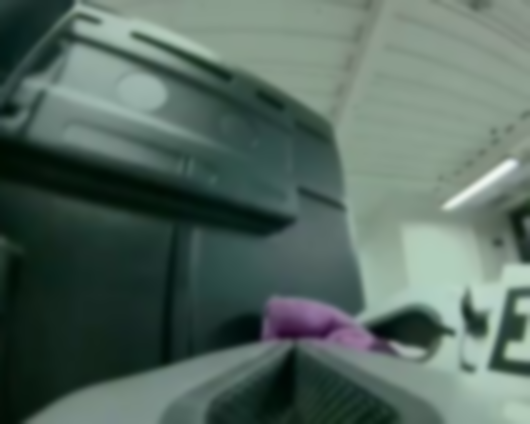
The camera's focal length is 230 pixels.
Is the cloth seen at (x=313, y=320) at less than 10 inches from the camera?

Yes.

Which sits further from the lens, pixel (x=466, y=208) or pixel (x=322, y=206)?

pixel (x=466, y=208)

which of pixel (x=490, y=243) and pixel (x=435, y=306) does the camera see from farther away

pixel (x=490, y=243)

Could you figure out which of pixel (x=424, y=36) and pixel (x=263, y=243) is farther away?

pixel (x=424, y=36)

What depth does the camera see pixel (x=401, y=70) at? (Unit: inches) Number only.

57.2

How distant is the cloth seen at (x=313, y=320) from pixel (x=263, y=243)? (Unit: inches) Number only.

3.5

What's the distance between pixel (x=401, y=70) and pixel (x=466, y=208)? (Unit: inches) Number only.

113.6

